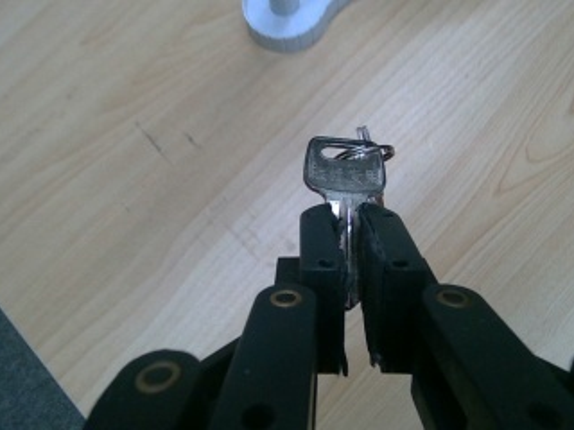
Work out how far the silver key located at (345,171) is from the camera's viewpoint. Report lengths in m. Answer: 0.112 m
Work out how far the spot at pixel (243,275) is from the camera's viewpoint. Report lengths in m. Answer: 0.245 m
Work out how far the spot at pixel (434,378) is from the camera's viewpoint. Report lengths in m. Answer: 0.070 m
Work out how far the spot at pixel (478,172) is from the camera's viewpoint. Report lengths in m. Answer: 0.236 m
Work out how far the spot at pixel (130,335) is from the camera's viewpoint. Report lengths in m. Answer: 0.247 m
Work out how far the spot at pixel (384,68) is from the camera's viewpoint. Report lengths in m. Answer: 0.257 m
